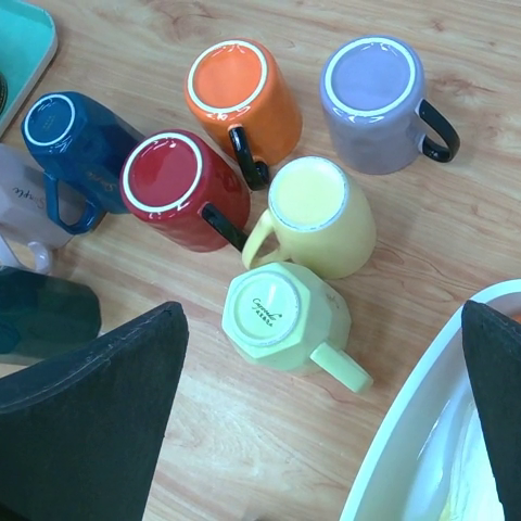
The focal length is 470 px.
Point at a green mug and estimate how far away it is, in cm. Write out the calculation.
Pixel: (14, 315)
Endpoints: (10, 363), (19, 270)
Span in pixels = sqrt((19 - 10)**2 + (363 - 270)**2) = 93 px
Actual span ~ 7.5 cm
Depth = focal length * actual span / span in pixels = 470 * 7.5 / 93 = 37.9 cm
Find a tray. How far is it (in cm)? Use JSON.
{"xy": [5, 29], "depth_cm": 56.1}
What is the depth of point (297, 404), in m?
0.393
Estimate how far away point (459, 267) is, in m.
0.397
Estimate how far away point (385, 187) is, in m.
0.427
